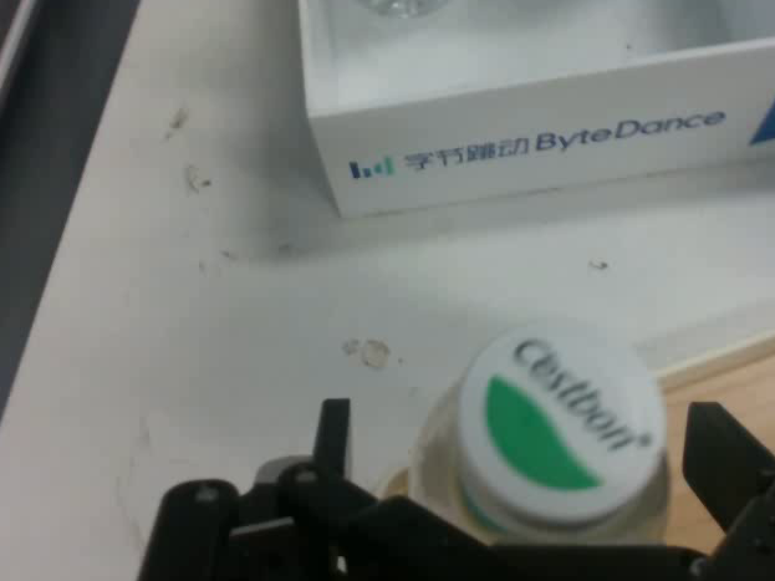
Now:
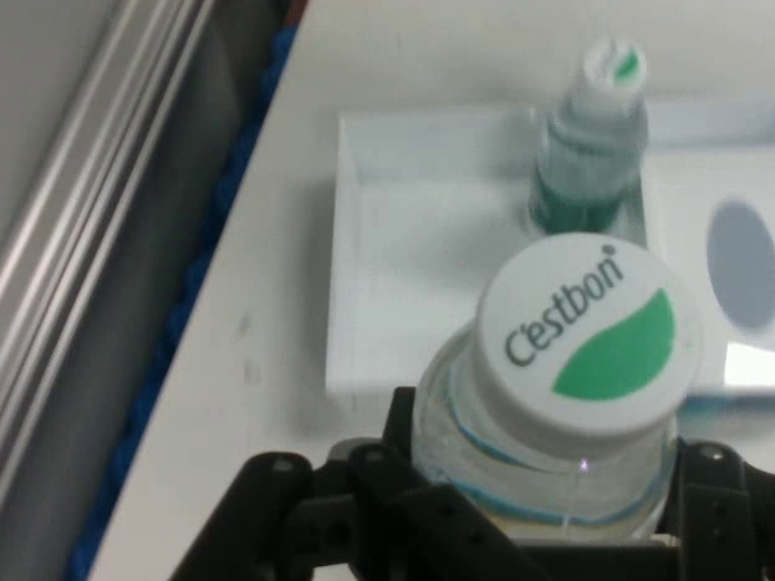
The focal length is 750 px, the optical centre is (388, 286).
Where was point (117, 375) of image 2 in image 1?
[23, 283]
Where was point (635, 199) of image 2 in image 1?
out of view
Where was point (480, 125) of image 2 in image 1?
out of view
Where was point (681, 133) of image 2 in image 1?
out of view
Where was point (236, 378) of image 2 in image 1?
[164, 188]
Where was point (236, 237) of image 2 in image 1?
[148, 16]
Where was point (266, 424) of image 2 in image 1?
[214, 240]
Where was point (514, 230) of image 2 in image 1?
out of view
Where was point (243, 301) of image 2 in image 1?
[164, 92]
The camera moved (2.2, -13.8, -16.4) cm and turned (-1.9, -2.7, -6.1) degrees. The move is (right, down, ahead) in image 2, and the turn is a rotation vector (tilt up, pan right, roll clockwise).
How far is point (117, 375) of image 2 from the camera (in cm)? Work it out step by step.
Match in image 1: (23, 283)
Lens distortion: small
Corrected for the turn = (23, 283) rotated by (1.9, 2.7, 6.1) degrees = (69, 222)
Shift in y = 222 - 375 = -153 px
Pixels from centre = 222 - 286 = -64 px
Depth = (focal length * move down - pixels from centre * move ahead) / shift = (750 * (-13.8) - (-64) * (-16.4)) / (-153) = (-10350 - 1049.6) / (-153) = -11399.6 / (-153) = 74.5 cm
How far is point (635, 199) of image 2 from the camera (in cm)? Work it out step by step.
Match in image 1: out of view, so can't triangulate
Depth ~ 51.2 cm
